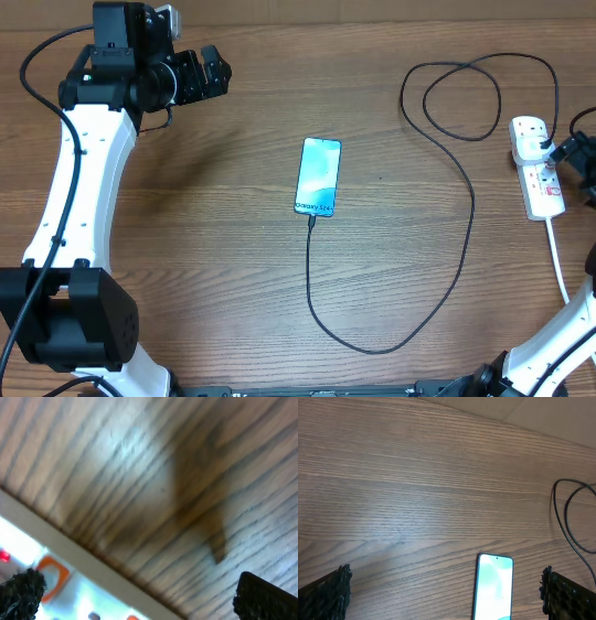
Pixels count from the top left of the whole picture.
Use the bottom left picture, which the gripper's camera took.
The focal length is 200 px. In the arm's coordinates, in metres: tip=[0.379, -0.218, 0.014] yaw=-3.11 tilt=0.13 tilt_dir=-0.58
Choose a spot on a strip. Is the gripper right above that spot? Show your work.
Strip: at (13, 542)
Going straight down, the gripper lands at: (145, 553)
Gap right in the picture ~ -0.065 m
Gap up in the picture ~ 0.014 m
Picture right, in the arm's axes = (cos(yaw), sin(yaw)) = (cos(-3.11), sin(-3.11)) = (-1.000, -0.032)
Picture up, in the arm's axes = (-sin(yaw), cos(yaw)) = (0.032, -1.000)
Move = gap right * picture right + gap up * picture up = -0.065 * (-1.000, -0.032) + 0.014 * (0.032, -1.000) = (0.065, -0.012) m
Goal = tip + move = (0.379, -0.218) + (0.065, -0.012) = (0.444, -0.230) m
Length of the move = sqrt(0.065**2 + (-0.012)**2) = 0.066 m
Lined up (within 0.02 m)? 0.066 >= 0.02, so no
